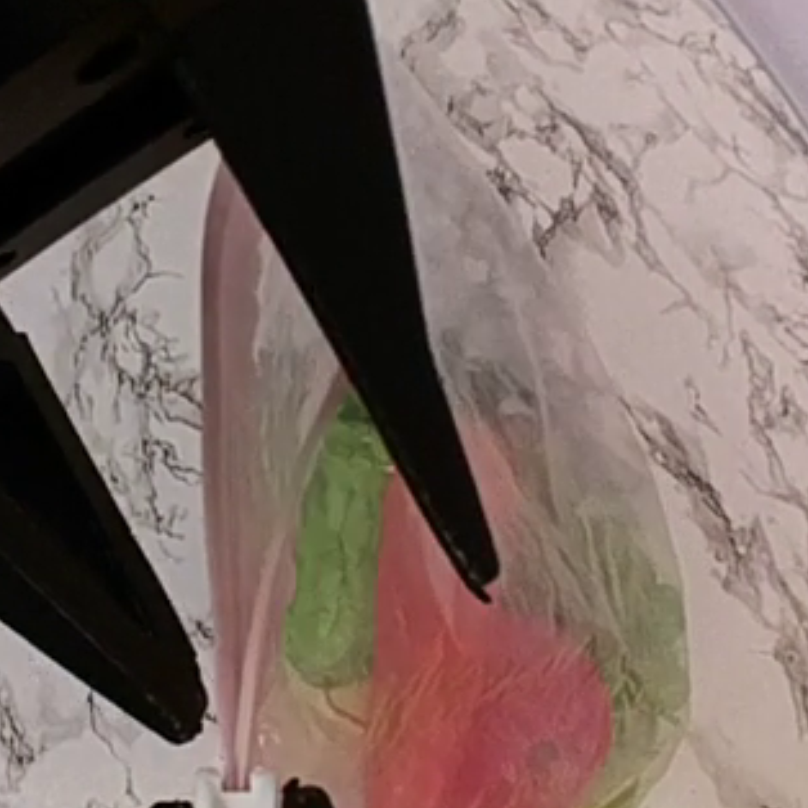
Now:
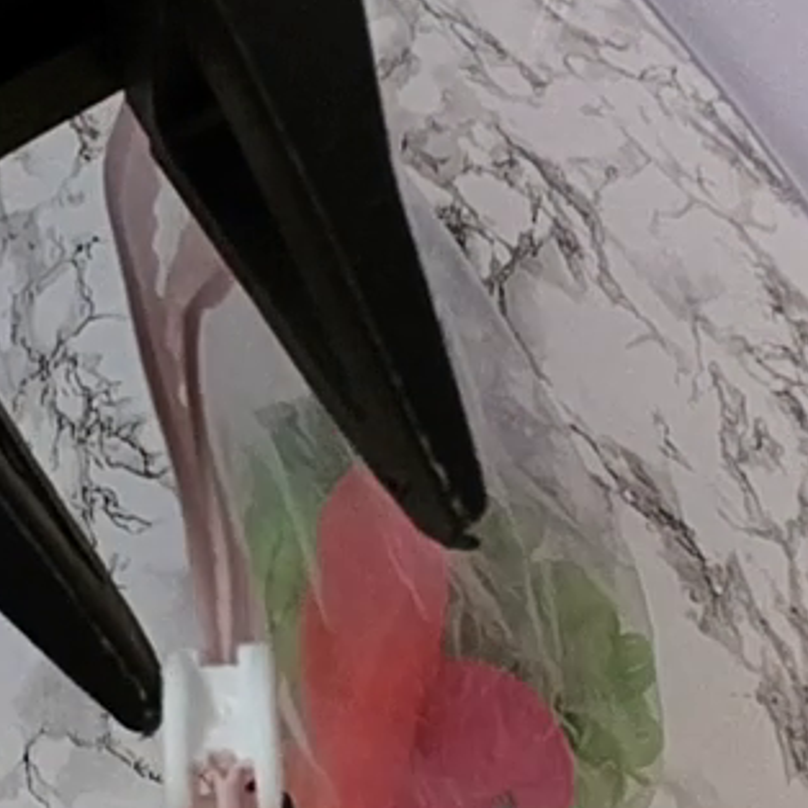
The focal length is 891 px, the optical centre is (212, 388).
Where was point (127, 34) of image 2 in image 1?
moved
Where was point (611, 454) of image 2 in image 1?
[643, 416]
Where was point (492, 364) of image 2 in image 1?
[533, 326]
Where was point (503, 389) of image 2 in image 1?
[543, 352]
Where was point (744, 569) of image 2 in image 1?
[767, 532]
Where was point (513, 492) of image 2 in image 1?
[556, 450]
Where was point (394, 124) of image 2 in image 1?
[440, 87]
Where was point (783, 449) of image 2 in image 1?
out of view
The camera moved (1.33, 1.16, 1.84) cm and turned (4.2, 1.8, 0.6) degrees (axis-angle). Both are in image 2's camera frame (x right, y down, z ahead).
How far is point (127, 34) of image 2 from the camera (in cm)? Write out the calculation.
Match in image 1: it moved, so can't triangulate
Depth ≈ 10.3 cm
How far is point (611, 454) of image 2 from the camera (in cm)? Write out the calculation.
Match in image 1: (643, 416)
Lens distortion: too large to triangulate
Depth ≈ 41.6 cm
